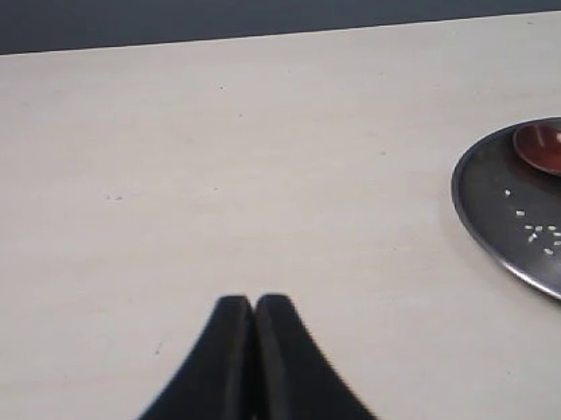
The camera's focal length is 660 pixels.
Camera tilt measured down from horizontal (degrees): 37
